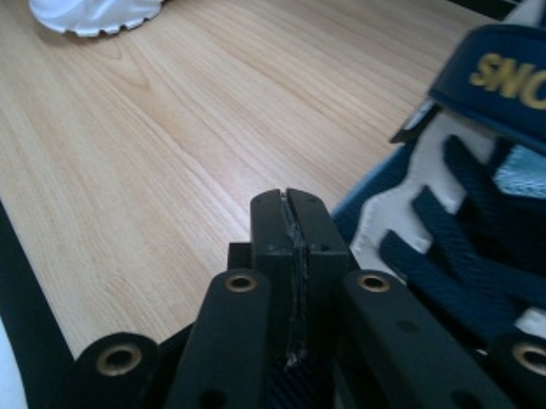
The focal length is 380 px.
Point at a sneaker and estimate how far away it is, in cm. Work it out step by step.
Location: (86, 11)
Endpoints: (34, 13), (158, 13)
Apparent size = 158 - 34 = 124 px
Real size: about 8.1 cm
Depth = focal length * real size / apparent size = 380 * 8.1 / 124 = 24.8 cm
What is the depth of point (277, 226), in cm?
8.8
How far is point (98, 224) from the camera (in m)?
0.18
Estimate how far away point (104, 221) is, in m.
0.18
